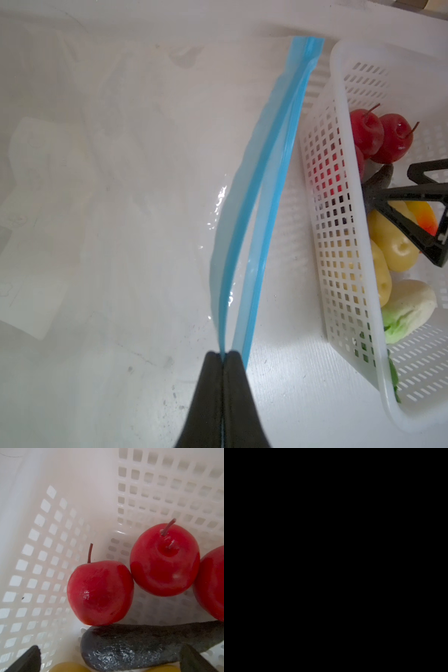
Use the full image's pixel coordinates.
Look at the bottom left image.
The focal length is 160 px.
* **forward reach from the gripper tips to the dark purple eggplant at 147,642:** 32 millimeters
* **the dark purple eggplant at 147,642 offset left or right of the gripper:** Right: 33 millimeters
